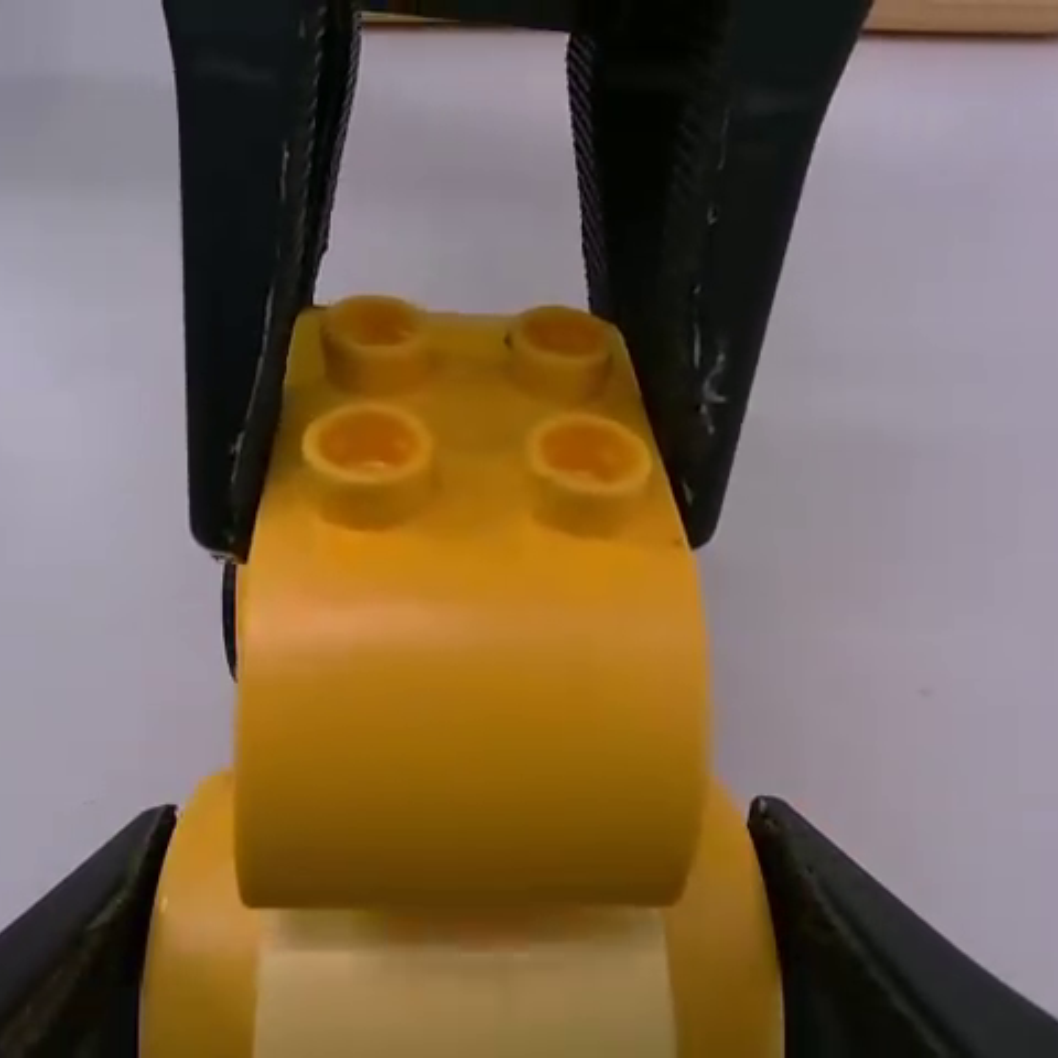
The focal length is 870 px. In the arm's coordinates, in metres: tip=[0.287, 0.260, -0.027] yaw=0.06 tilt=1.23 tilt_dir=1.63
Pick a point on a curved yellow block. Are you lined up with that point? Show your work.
Curved yellow block: at (468, 737)
Going straight down, the gripper lands at: (467, 856)
Error right in the picture ≈ -0.001 m
Error up in the picture ≈ -0.009 m (measured in the arm's xy plane; from this camera angle, the point appears above the landing spot)
Picture right, in the arm's axes = (cos(yaw), sin(yaw)) = (cos(0.06), sin(0.06)) = (0.998, 0.060)
Picture up, in the arm's axes = (-sin(yaw), cos(yaw)) = (-0.060, 0.998)
Move = error right × picture right + error up × picture up = -0.001 × (0.998, 0.060) + (-0.009) × (-0.060, 0.998) = (0.000, -0.009) m
New position = tip + move = (0.287, 0.260) + (0.000, -0.009) = (0.287, 0.251) m
Distance to move = √(0.000² + (-0.009)²) = 0.009 m
Lined up (within 0.02 m)? 0.009 < 0.02, so yes
